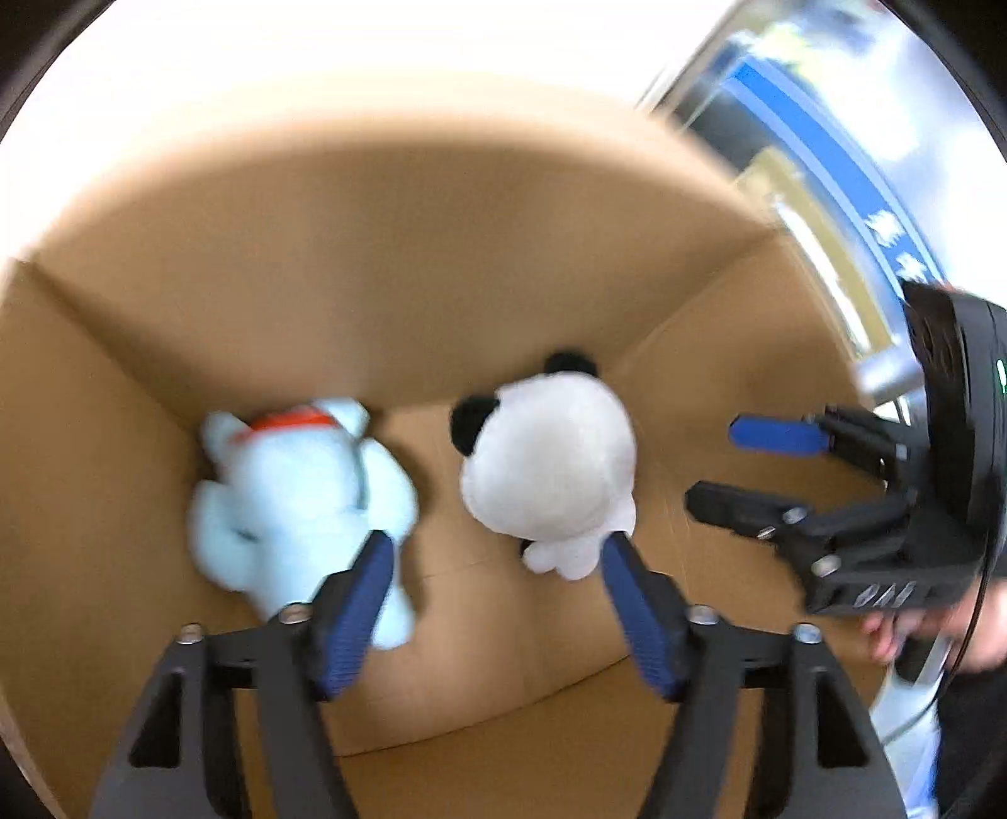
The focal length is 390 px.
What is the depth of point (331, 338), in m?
0.231
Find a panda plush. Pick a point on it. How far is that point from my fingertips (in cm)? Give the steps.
Where the fingertips would meet: pixel (498, 529), depth ≈ 13.1 cm
Panda plush: pixel (547, 447), depth ≈ 30.2 cm
Ahead = object depth - fingertip depth = 30.2 - 13.1 = 17.1 cm
Right of the fingertips ≈ 3.8 cm
Down from the fingertips ≈ -2.0 cm
Distance = √(ahead² + right² + down²) = √(17.1² + 3.8² + (-2.0)²) = 17.6 cm
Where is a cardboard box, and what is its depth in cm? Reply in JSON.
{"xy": [323, 194], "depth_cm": 12.7}
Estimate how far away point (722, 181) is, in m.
0.190
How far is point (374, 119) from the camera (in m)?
0.109
